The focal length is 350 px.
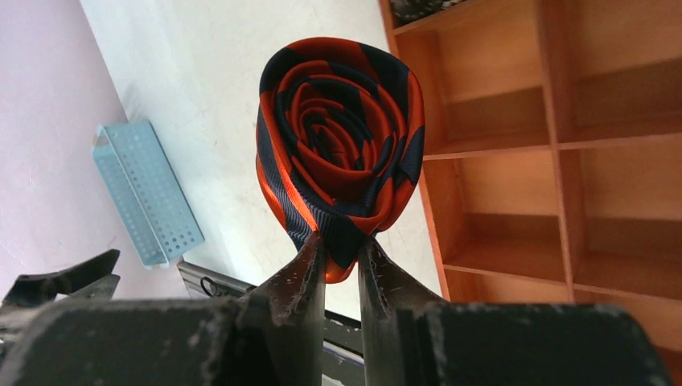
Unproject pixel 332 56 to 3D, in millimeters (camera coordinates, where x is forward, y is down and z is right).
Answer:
(151, -60, -5)

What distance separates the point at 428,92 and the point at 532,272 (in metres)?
0.14

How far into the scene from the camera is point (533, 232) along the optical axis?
0.821ft

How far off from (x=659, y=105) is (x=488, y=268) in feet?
0.43

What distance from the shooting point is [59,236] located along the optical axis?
2.448 ft

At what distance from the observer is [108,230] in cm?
81.2

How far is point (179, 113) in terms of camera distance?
581 mm

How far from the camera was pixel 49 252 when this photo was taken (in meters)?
0.73

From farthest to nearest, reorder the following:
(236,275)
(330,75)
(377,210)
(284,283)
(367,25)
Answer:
(236,275)
(367,25)
(330,75)
(377,210)
(284,283)

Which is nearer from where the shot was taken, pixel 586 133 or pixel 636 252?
pixel 586 133

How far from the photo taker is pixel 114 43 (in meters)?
0.67

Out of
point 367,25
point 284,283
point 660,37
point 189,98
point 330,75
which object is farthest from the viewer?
point 189,98

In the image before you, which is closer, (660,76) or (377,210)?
(377,210)

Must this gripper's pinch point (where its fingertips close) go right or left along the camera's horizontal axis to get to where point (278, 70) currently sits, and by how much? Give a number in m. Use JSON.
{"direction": "left", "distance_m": 0.026}

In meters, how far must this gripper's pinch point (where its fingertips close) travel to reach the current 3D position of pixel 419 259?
0.21

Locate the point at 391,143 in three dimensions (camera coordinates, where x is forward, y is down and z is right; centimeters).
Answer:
(13.5, -1.9, 1.8)

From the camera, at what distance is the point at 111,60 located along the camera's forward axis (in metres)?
0.71

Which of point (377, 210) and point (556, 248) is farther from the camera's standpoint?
point (556, 248)

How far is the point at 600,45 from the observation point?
0.19 meters

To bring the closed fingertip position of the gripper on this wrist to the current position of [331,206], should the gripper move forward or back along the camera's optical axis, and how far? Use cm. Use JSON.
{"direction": "back", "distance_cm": 2.9}

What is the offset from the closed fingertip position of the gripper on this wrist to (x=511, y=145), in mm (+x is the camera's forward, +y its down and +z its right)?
(54, -46, 99)

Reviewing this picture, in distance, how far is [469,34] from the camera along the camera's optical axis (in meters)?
0.23

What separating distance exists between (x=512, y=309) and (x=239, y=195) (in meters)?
0.54

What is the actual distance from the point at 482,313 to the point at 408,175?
98 mm

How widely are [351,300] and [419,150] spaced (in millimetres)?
343

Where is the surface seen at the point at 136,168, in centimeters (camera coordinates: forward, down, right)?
(64.6, -4.7, -39.0)

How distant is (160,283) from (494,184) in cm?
90.0
